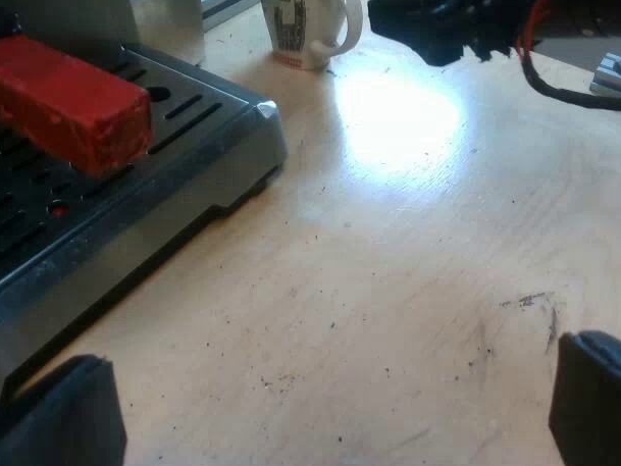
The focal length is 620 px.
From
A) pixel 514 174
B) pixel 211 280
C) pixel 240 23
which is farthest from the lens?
pixel 240 23

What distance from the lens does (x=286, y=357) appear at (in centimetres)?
32.8

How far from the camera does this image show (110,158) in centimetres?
15.4

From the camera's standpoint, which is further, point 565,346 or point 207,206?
point 207,206

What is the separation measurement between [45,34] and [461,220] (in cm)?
28.8

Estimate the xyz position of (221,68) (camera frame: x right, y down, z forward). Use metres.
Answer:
(-0.075, -0.138, 0.528)

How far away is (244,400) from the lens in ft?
1.010

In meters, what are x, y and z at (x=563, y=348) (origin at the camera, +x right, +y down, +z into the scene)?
(0.046, 0.021, 0.113)

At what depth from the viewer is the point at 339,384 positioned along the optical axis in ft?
1.044

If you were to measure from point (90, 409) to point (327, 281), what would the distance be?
10.50 inches

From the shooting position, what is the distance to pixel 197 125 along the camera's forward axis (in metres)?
0.376

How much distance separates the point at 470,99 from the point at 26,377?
39.6cm

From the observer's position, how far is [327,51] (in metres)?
0.525

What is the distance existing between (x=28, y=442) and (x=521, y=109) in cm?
50.0

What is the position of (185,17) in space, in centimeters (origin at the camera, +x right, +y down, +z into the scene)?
(-9.8, -16.8, 49.1)

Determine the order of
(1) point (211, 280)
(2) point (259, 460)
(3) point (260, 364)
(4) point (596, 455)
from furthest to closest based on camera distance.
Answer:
1. (1) point (211, 280)
2. (3) point (260, 364)
3. (2) point (259, 460)
4. (4) point (596, 455)

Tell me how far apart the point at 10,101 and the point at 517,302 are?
11.75 inches

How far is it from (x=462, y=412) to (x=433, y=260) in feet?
0.346

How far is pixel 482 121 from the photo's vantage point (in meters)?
0.502

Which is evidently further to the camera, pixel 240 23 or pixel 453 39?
pixel 240 23

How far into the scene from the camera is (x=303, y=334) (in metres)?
0.339

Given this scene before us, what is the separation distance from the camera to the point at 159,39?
47.5cm
